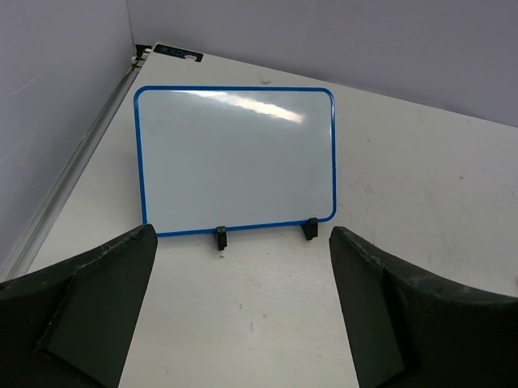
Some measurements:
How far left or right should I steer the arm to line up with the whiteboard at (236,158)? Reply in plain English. The left/right gap between the gripper fingers and the whiteboard at (236,158) measures 2.0cm to the left.
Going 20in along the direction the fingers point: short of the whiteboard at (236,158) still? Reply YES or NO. NO
